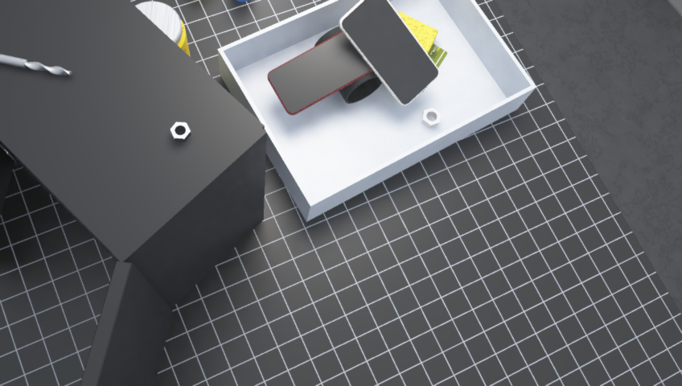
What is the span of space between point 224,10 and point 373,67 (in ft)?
0.876

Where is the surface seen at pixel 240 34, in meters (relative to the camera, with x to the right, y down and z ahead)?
(-0.155, -0.244, 1.005)

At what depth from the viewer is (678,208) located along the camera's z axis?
80.82 inches

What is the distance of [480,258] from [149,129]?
0.522 metres

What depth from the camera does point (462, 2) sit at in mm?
1007

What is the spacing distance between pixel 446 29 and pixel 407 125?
0.613 feet

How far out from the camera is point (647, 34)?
225.0cm

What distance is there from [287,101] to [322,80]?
0.193 feet

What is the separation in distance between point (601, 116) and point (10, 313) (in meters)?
1.853

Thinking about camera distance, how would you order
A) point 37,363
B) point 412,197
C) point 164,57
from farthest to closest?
point 412,197
point 37,363
point 164,57

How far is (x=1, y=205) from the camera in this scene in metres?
0.869

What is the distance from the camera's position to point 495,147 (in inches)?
39.24

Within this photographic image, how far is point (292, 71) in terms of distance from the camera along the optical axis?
918 mm

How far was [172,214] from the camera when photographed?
0.592 metres

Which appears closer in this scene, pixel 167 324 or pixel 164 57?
pixel 164 57

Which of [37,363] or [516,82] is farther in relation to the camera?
[516,82]

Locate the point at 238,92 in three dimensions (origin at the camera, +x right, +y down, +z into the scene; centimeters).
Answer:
(-14.4, -14.2, 91.9)

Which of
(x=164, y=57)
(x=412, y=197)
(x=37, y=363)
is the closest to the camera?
(x=164, y=57)

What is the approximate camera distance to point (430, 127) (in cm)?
98.7

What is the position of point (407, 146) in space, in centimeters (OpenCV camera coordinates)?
(9.9, -6.9, 97.6)

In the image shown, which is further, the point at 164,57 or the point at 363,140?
the point at 363,140

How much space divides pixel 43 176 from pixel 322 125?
45.9 centimetres

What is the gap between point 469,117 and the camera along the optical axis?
100.4 cm
